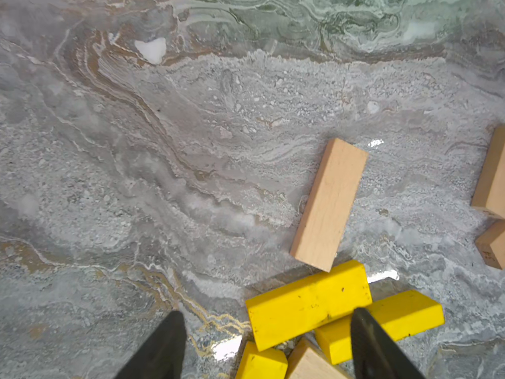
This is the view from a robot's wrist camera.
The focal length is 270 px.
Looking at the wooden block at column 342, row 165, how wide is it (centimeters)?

3.3 cm wide.

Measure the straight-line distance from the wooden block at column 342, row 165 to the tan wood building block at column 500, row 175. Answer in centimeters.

Just about 14.6 cm.

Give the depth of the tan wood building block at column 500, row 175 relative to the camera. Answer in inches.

Approximately 9.1 in.

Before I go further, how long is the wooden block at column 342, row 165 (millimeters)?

Roughly 89 mm.

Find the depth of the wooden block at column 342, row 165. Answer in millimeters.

Its depth is about 204 mm.

